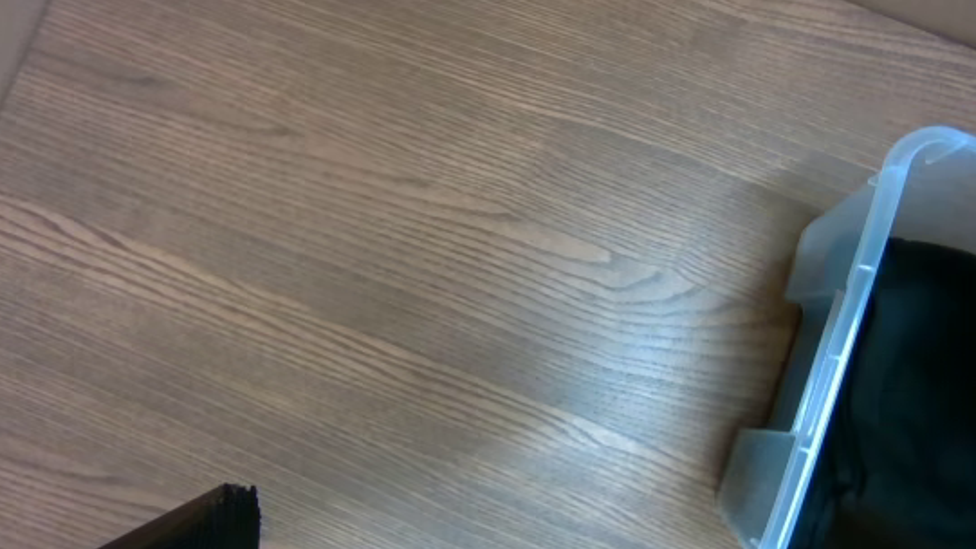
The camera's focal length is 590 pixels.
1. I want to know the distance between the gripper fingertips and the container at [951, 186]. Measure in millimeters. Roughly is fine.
The distance from the fingertips to the container is 366 mm.
